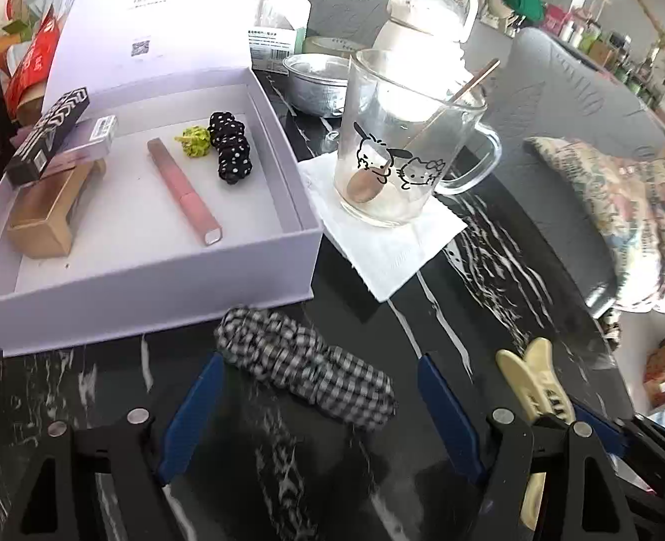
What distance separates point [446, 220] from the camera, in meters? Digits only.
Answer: 0.239
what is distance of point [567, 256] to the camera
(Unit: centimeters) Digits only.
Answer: 35.2
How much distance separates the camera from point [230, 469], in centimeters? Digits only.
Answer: 11.9
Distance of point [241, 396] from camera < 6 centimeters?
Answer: no
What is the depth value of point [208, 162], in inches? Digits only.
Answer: 8.9
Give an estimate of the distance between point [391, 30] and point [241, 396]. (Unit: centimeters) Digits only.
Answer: 34.4
